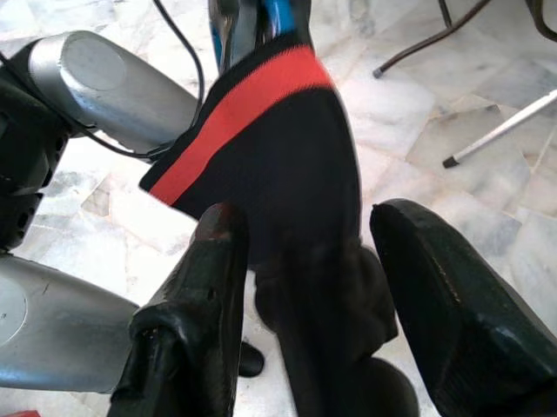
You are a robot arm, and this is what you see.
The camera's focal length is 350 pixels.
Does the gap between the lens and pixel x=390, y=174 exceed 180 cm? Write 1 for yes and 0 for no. 0
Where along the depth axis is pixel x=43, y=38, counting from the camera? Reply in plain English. 32.5 cm, roughly.
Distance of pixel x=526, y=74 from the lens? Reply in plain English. Somewhere near 105.0 cm.
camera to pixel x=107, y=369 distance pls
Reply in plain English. Estimated at 31.9 cm.
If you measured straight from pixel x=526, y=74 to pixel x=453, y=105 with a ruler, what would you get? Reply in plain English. Around 24.8 cm.
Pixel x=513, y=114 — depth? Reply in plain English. About 100.3 cm from the camera.
